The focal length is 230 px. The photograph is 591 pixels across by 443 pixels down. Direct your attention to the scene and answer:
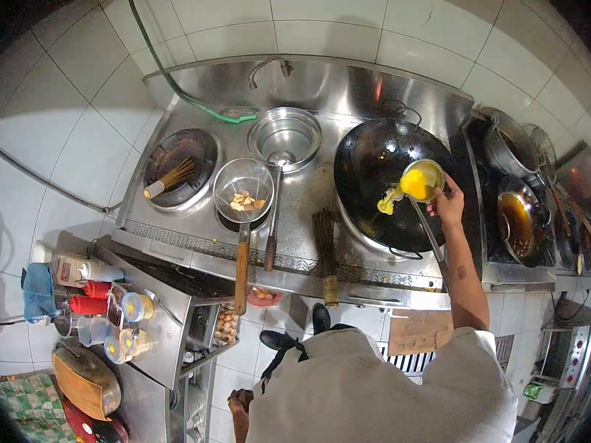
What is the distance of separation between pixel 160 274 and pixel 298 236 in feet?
2.190

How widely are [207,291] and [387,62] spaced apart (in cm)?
130.0

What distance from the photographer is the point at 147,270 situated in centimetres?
86.6

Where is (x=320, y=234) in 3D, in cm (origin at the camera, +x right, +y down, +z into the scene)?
(8.5, 4.3, 76.9)

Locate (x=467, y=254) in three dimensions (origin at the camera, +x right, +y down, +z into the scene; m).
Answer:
(0.354, 0.067, 0.363)

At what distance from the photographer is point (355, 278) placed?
73.7 centimetres

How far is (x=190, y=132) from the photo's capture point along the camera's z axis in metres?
0.918

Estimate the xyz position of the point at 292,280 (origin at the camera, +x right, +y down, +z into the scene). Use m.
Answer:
(-0.011, 0.192, 0.726)

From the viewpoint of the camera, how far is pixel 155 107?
99.1 centimetres

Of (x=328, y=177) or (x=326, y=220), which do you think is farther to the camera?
(x=328, y=177)

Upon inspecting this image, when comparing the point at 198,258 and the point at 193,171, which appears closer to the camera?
the point at 198,258

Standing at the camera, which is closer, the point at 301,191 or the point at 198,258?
the point at 198,258

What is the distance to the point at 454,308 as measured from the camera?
35.8 centimetres

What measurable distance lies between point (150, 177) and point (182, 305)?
633 millimetres

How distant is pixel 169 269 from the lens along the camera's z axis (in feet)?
2.933

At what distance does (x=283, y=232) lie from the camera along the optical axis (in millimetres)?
803

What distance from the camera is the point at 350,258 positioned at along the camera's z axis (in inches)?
29.71

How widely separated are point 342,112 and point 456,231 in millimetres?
752

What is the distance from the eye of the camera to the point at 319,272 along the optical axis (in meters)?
0.753

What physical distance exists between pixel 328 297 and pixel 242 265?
26.9cm

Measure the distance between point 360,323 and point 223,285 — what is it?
92.1 centimetres
